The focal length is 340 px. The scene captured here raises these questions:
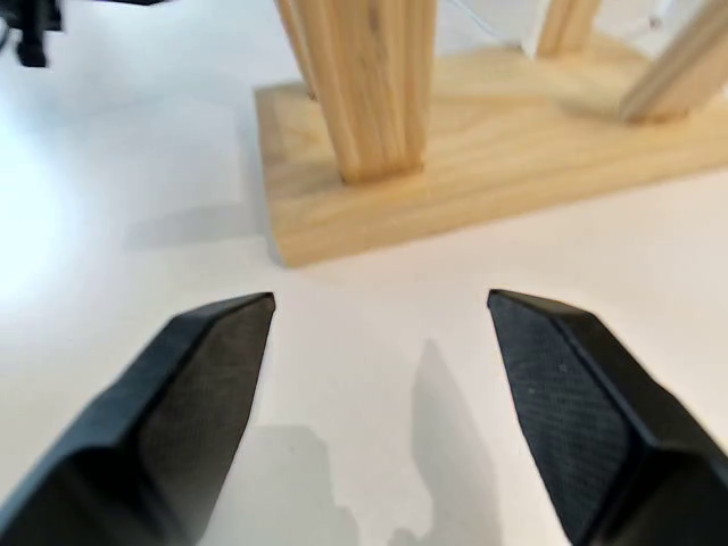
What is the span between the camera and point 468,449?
109mm

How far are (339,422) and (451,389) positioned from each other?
0.131ft

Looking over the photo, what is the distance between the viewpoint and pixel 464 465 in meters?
0.106

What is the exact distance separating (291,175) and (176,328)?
0.116 m

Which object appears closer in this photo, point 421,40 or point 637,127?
point 421,40

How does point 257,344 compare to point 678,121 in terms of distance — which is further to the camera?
point 678,121

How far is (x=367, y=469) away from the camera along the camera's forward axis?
10.7 centimetres

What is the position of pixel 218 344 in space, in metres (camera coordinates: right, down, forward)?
(-0.030, 0.011, 0.069)

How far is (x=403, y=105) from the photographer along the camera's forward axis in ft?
0.443

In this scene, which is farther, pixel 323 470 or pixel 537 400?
pixel 323 470

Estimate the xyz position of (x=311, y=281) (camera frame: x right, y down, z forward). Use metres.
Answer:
(-0.026, -0.004, 0.153)

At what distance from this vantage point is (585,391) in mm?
61

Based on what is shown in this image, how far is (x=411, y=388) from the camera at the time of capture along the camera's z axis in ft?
0.398

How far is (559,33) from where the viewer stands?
227 millimetres

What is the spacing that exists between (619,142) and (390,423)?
0.182 metres

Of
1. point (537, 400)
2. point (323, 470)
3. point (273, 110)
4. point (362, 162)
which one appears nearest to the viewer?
point (537, 400)

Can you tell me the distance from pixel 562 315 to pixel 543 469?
3.3 cm

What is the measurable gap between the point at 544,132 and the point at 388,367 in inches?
6.03

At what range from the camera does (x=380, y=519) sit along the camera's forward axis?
0.326 ft

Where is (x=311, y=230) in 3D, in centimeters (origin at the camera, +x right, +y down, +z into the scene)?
(-2.5, -2.5, 14.7)

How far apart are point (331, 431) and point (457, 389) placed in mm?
45

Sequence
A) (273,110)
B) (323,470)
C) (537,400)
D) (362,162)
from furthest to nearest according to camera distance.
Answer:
1. (273,110)
2. (362,162)
3. (323,470)
4. (537,400)

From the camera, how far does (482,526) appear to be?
97mm
